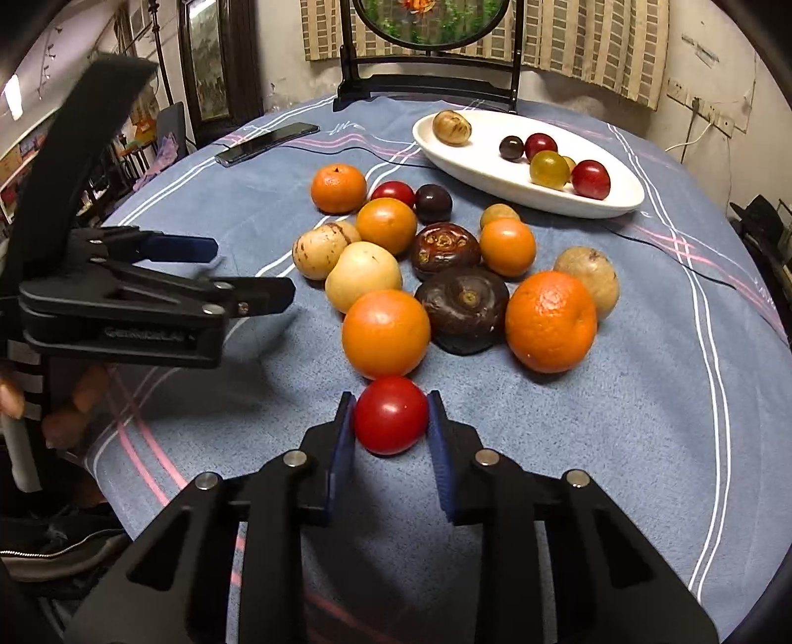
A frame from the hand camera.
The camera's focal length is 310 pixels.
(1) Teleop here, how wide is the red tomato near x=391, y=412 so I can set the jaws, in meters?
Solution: 0.029 m
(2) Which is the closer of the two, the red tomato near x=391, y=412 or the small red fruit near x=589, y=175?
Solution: the red tomato
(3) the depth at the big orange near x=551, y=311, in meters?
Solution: 0.112 m
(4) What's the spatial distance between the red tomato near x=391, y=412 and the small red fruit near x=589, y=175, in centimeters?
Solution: 26.4 cm
